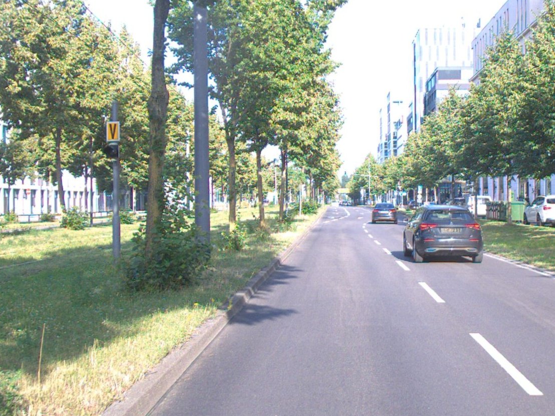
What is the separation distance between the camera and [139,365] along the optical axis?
273 inches

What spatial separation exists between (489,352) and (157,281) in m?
5.42

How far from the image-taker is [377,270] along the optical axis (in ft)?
61.3

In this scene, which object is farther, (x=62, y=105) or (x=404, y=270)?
(x=62, y=105)

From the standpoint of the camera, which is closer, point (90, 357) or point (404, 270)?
point (90, 357)

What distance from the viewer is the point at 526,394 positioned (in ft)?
21.3

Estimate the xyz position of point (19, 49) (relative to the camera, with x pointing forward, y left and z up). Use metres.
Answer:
(31.55, 9.63, 5.67)

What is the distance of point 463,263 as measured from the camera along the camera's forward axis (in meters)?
20.6

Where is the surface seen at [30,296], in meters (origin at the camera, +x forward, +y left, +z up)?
(13.61, 3.97, -1.38)

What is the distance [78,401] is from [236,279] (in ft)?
28.4

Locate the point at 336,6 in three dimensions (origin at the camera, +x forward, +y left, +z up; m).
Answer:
(13.01, -0.94, 3.11)

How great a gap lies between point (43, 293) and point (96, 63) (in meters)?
30.0

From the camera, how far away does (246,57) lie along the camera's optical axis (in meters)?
23.7

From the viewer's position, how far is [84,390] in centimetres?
606

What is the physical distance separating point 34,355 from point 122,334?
113 centimetres

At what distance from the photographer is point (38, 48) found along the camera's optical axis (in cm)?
3352

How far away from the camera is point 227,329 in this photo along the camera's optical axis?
9947 millimetres

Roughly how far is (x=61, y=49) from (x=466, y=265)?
809 inches

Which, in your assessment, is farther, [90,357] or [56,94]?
[56,94]

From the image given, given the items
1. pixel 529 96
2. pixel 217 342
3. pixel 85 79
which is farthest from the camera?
pixel 85 79

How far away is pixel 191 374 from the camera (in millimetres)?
7430

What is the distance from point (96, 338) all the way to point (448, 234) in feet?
41.3

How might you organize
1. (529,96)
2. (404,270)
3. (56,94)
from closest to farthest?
(404,270), (529,96), (56,94)
